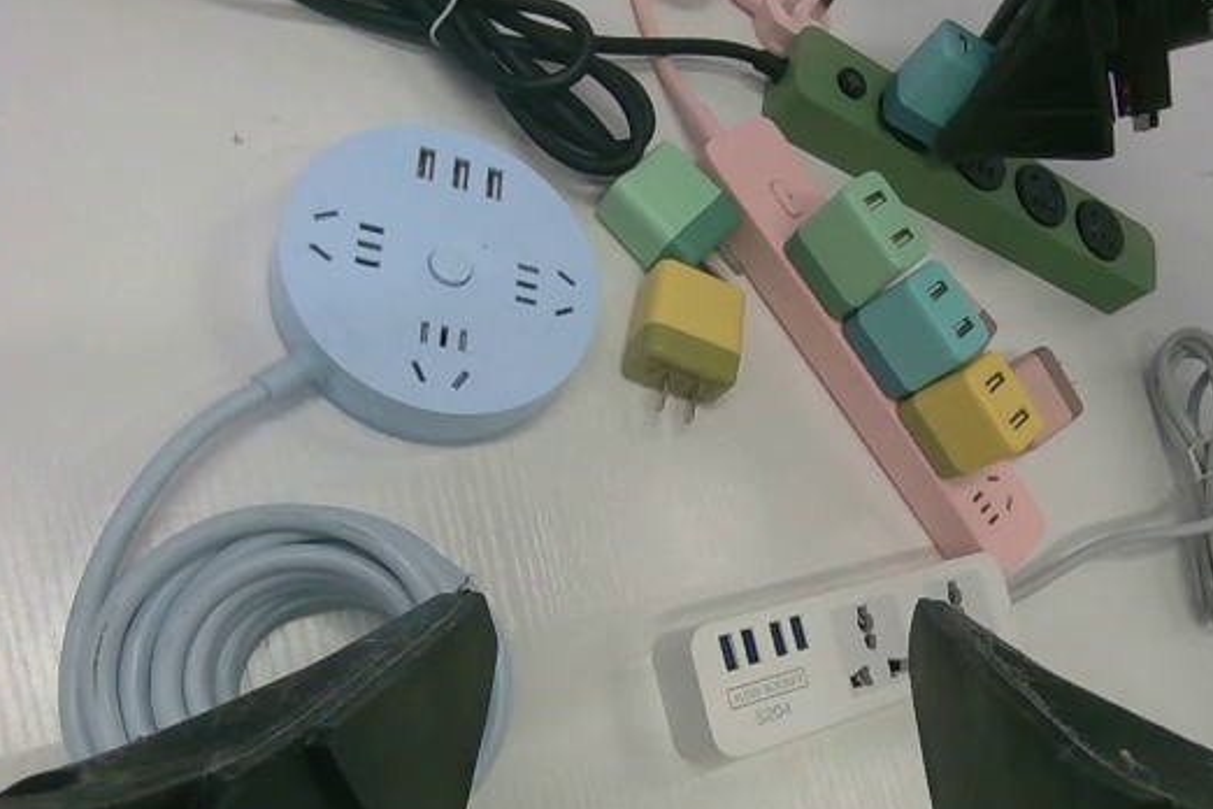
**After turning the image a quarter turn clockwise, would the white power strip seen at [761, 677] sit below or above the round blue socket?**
Below

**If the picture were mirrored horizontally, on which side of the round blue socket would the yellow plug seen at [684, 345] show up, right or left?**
Left

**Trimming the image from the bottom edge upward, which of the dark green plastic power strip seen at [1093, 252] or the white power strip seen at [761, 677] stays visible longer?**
The dark green plastic power strip

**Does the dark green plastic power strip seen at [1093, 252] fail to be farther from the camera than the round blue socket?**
No

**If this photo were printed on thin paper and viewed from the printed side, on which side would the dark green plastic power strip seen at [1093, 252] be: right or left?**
Right

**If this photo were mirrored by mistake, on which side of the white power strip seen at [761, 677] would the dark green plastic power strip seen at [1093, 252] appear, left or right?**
Left

